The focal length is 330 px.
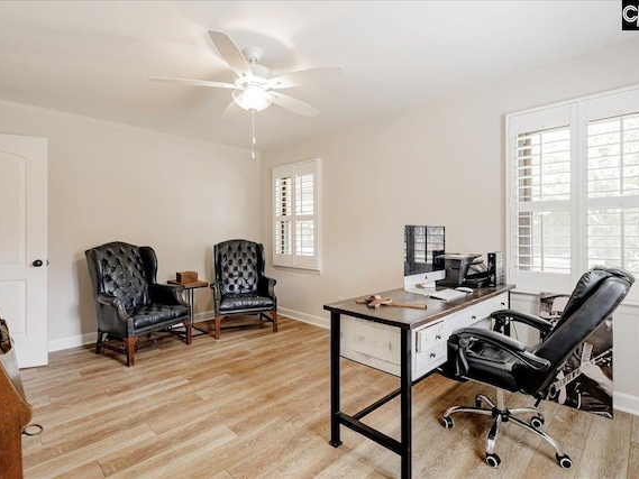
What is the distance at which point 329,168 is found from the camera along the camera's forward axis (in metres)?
4.39

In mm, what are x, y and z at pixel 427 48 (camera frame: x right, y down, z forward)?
(786, -1390, 2435)

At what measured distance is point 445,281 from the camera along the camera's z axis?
2.70 metres

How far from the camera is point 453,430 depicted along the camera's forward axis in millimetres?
2152

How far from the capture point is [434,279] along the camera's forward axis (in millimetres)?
2623

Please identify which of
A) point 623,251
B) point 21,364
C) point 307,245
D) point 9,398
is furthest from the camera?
point 307,245

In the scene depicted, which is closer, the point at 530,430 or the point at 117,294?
the point at 530,430

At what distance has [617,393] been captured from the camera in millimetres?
2410

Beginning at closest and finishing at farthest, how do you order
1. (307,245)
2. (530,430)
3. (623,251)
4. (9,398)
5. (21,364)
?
1. (9,398)
2. (530,430)
3. (623,251)
4. (21,364)
5. (307,245)

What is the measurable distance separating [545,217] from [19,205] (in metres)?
4.70

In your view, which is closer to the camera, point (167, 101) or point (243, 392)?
point (243, 392)

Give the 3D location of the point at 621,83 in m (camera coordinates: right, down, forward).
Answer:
(2.15, -1.11, 2.38)

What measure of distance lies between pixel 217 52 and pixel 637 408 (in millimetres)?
3906

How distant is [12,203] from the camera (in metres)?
3.16

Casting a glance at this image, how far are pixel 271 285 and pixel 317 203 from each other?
4.10ft

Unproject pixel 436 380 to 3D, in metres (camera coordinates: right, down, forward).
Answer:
(1.01, 1.22, 2.89)

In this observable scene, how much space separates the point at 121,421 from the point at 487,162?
11.5ft

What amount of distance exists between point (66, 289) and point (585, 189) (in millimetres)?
5035

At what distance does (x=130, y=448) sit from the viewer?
1990 mm

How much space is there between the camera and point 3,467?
0.78 m

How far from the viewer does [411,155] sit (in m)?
3.55

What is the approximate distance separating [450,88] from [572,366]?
8.22ft

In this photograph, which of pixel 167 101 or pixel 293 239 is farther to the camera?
pixel 293 239
